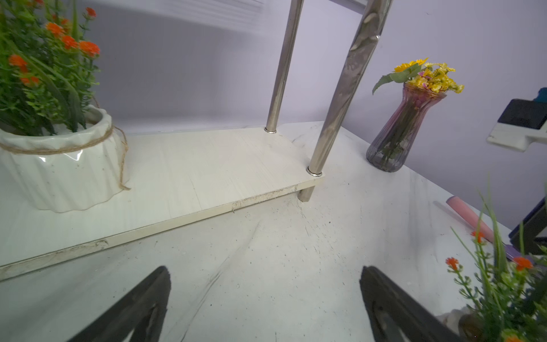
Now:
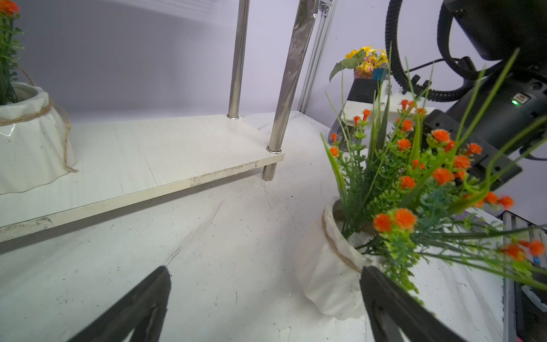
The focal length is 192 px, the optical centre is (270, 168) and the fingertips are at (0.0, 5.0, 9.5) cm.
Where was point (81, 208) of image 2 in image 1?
[134, 231]
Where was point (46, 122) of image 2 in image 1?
[108, 145]
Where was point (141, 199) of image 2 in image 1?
[186, 222]
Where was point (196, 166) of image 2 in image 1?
[237, 188]
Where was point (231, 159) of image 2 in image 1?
[271, 181]
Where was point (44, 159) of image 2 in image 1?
[104, 179]
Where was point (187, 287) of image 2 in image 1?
[226, 321]
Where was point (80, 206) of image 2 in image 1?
[133, 229]
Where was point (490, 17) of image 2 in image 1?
out of view
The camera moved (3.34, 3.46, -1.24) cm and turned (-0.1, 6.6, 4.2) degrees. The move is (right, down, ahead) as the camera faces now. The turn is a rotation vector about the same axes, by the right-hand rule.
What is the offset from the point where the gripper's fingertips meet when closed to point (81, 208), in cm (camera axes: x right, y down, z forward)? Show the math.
Match in image 1: (134, 231)
Lens distortion: small
Corrected for the turn = (134, 231) rotated by (0.1, -6.6, -4.2) degrees = (103, 248)
Disparity in y = 248 − 208 = 40 px
Pixels from centre = 248 − 168 = 80 px
Depth = (focal length × move down − pixels from centre × move ahead) / disparity = (192 × 3.46 − 80 × (-1.24)) / 40 = (664.32 − (-99.2)) / 40 = 763.52 / 40 = 19.1 cm
Right of the camera ≈ -18.8 cm
Down from the camera ≈ 3.7 cm
Offset = (right, down, depth) − fingertips = (-18.8, 3.7, 19.1) − (0.0, 5.0, 9.5) = (-18.8, -1.3, 9.6) cm
Would closing now pinch that exact spot? no
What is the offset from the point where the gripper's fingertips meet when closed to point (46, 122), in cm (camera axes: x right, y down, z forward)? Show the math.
Match in image 1: (108, 145)
Lens distortion: small
Corrected for the turn = (108, 145) rotated by (0.1, -6.6, -4.2) degrees = (64, 156)
Disparity in y = 156 − 122 = 34 px
Pixels from centre = 156 − 168 = -12 px
Depth = (focal length × move down − pixels from centre × move ahead) / disparity = (192 × 3.46 − (-12) × (-1.24)) / 34 = (664.32 − 14.88) / 34 = 649.44 / 34 = 19.1 cm
Right of the camera ≈ -22.4 cm
Down from the camera ≈ -4.3 cm
Offset = (right, down, depth) − fingertips = (-22.4, -4.3, 19.1) − (0.0, 5.0, 9.5) = (-22.4, -9.3, 9.6) cm
Would closing now pinch that exact spot? no
